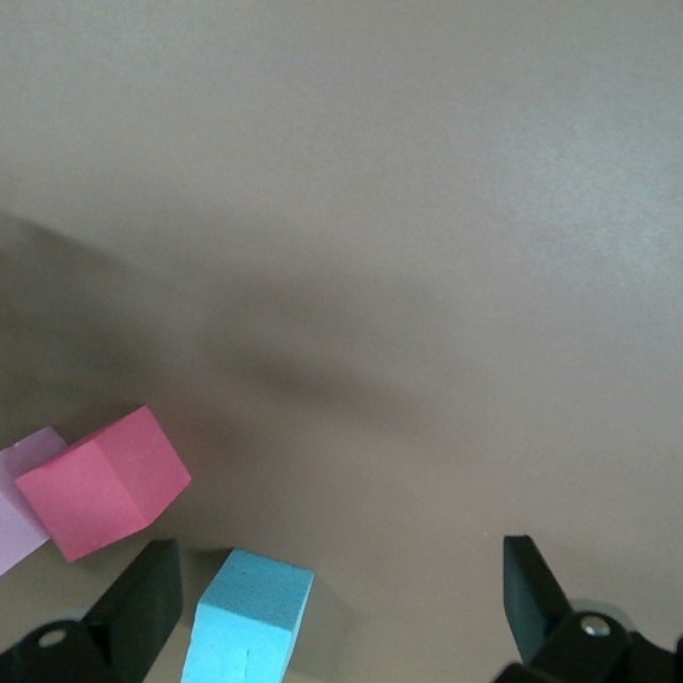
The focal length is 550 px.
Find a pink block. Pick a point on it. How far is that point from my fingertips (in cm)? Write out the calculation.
Where the fingertips would meet: at (342, 544), depth ≈ 16.4 cm
Pink block: at (114, 480), depth ≈ 30.8 cm
Forward = object depth - fingertip depth = 30.8 - 16.4 = 14.4 cm
Right of the fingertips ≈ -13.8 cm
Down from the fingertips ≈ 1.7 cm
Total distance = sqrt(forward^2 + right^2 + down^2) = sqrt(14.4^2 + (-13.8)^2 + 1.7^2) = 20.0 cm
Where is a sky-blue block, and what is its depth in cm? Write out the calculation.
Location: (251, 611)
Edge pixels: (196, 611), (295, 639)
Size in the image = sqrt((295 - 196)^2 + (639 - 611)^2) = 103 px
Real size ≈ 6.0 cm
Distance from the camera = focal length * real size / size in the image = 550 * 6.0 / 103 = 32.0 cm
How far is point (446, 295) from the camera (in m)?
0.324
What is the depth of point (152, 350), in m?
0.352
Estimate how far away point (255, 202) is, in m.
0.325
